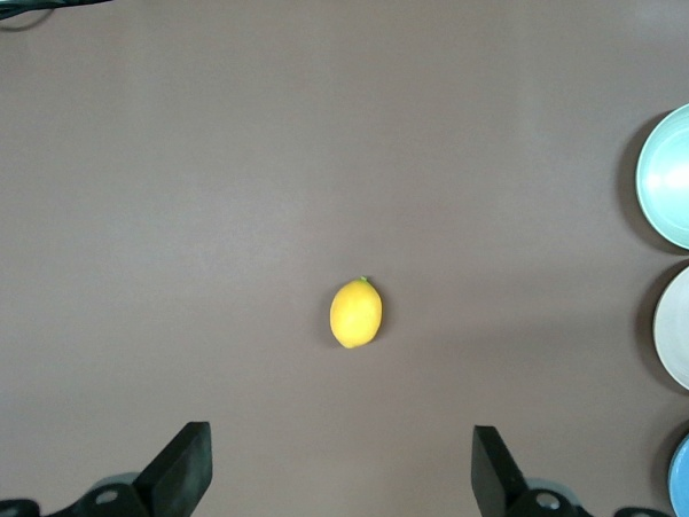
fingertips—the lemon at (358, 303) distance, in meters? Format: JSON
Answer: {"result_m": 0.390}
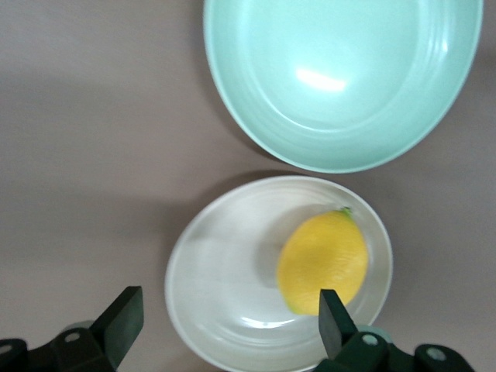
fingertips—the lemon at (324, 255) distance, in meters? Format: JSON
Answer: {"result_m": 0.084}
